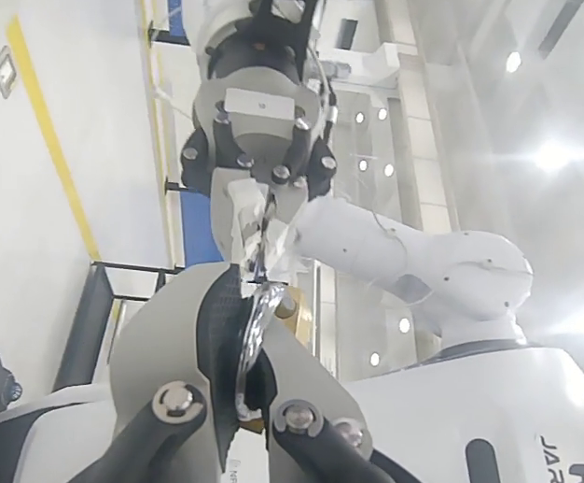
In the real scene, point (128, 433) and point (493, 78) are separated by 6.2 meters, point to point.
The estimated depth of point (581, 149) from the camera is 4.7 meters.
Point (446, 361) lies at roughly 0.5 meters from the camera.
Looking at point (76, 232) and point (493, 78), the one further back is point (493, 78).
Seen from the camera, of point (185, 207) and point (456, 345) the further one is point (185, 207).
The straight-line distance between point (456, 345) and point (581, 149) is 5.0 meters.
